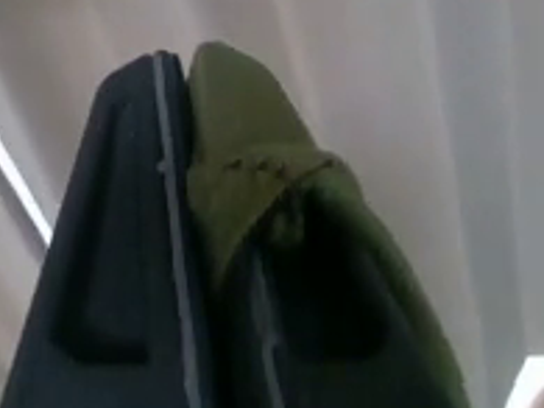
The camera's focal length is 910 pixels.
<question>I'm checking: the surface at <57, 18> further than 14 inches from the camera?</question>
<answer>Yes</answer>
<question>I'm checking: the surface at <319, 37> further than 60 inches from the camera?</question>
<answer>No</answer>
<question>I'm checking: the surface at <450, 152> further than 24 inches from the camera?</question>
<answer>Yes</answer>
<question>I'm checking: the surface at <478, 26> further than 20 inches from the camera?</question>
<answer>Yes</answer>
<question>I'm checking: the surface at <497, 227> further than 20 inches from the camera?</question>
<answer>Yes</answer>
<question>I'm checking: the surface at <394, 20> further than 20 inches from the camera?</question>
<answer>Yes</answer>
